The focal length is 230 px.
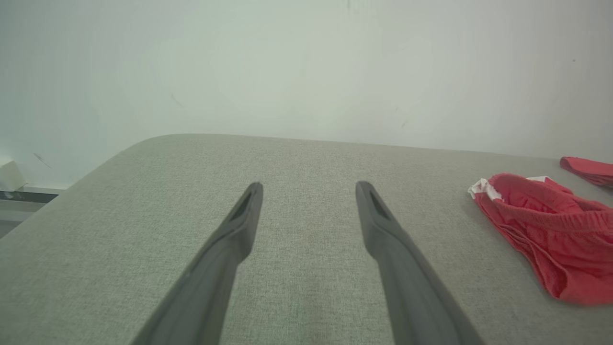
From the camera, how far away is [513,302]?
193 mm

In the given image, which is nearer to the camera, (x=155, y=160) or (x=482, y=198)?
(x=482, y=198)

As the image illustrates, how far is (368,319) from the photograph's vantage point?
0.586 ft

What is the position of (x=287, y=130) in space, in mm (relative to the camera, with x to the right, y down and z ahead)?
(-51, -139, 619)

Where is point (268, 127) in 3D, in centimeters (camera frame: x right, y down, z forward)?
(-10.0, -14.6, 61.5)

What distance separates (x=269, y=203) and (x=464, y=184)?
0.927ft

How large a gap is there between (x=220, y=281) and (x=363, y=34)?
0.590 metres

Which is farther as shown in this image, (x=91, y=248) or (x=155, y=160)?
(x=155, y=160)

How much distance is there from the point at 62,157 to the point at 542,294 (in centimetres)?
106.0

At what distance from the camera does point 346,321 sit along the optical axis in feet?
0.583

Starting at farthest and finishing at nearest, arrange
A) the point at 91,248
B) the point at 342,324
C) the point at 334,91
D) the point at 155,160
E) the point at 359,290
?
1. the point at 334,91
2. the point at 155,160
3. the point at 91,248
4. the point at 359,290
5. the point at 342,324

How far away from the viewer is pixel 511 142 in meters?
0.638

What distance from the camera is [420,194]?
1.001ft

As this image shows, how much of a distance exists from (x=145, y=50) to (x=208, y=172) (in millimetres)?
423

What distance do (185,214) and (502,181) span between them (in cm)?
35.0

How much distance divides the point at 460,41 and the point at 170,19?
653 mm

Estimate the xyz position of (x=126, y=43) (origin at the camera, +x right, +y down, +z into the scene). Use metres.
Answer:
(-0.414, -0.321, 0.515)

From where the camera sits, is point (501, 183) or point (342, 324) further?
point (501, 183)

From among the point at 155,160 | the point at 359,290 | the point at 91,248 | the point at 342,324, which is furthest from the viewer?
the point at 155,160

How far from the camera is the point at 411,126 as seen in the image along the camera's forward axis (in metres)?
0.616

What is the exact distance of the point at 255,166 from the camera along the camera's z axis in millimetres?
346

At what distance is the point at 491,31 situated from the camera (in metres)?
0.505

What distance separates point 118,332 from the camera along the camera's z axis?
16.0 centimetres
